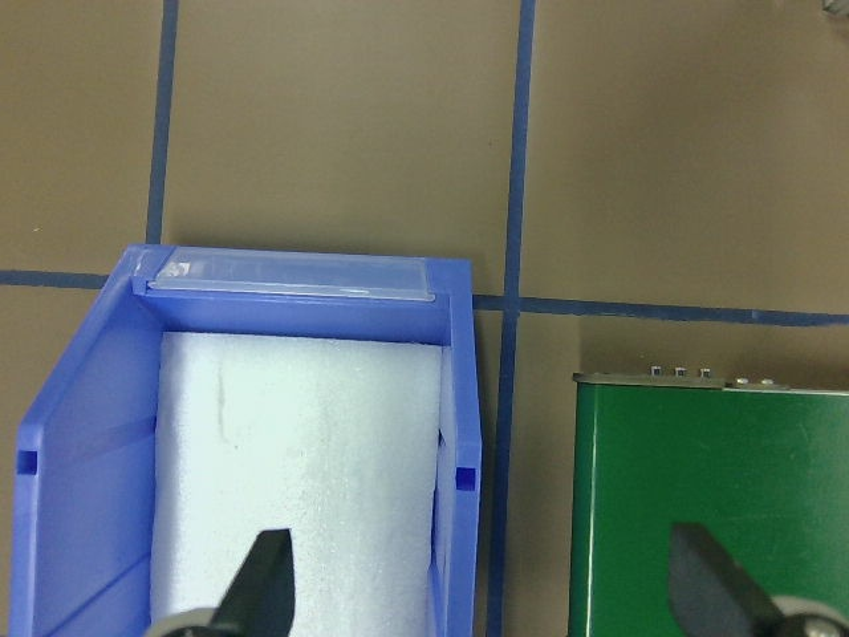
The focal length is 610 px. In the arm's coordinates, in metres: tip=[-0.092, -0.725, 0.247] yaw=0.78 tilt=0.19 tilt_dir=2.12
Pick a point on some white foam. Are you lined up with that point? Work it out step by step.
White foam: pixel (305, 437)
Spot straight below the gripper: (447, 465)
Error right in the picture ~ -0.080 m
Error up in the picture ~ 0.003 m
Picture right, in the arm's axes = (cos(yaw), sin(yaw)) = (cos(0.78), sin(0.78)) = (0.711, 0.703)
Picture up, in the arm's axes = (-sin(yaw), cos(yaw)) = (-0.703, 0.711)
Move = error right * picture right + error up * picture up = -0.080 * (0.711, 0.703) + 0.003 * (-0.703, 0.711) = (-0.059, -0.054) m
Target = tip + move = (-0.092, -0.725) + (-0.059, -0.054) = (-0.151, -0.779) m
Distance to move = sqrt((-0.059)**2 + (-0.054)**2) = 0.080 m
Lined up (within 0.02 m)? 0.080 >= 0.02, so no
